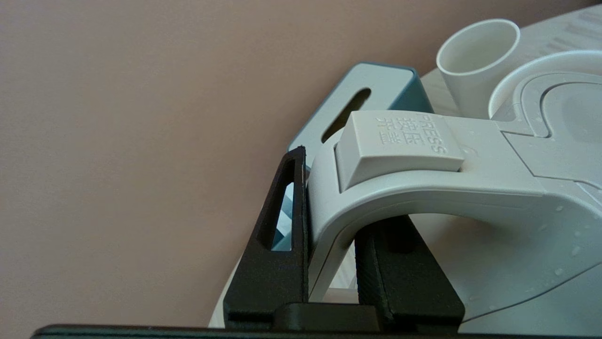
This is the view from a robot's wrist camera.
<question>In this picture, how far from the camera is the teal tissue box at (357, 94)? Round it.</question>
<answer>about 43 centimetres</answer>
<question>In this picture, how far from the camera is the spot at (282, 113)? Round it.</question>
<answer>about 46 centimetres</answer>
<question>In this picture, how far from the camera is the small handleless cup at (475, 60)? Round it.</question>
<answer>about 35 centimetres</answer>
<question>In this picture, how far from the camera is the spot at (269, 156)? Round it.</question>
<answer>about 49 centimetres</answer>
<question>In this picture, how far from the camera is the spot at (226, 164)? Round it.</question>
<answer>about 46 centimetres</answer>
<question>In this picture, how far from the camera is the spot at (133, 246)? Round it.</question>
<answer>about 47 centimetres</answer>
